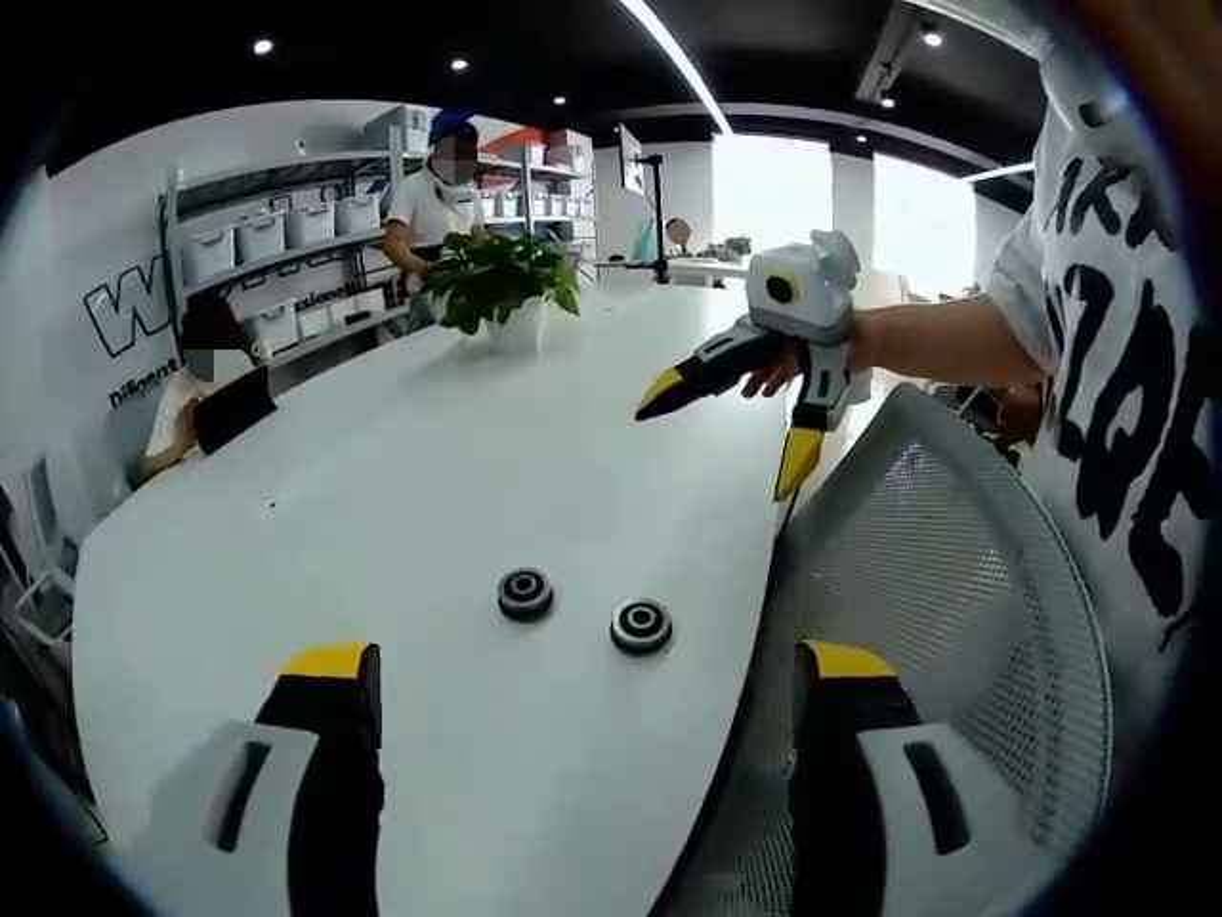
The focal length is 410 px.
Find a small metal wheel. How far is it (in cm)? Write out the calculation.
Position in the image: (642, 629)
Edge pixels: (611, 627), (671, 627)
Apparent size = 671 - 611 = 60 px
Actual size ≈ 4.2 cm
Distance = focal length * actual size / apparent size = 410 * 4.2 / 60 = 28.7 cm
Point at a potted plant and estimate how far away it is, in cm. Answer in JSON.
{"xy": [493, 281], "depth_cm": 77.7}
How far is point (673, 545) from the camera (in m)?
0.36
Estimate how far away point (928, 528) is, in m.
0.20
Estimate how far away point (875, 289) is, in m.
3.78
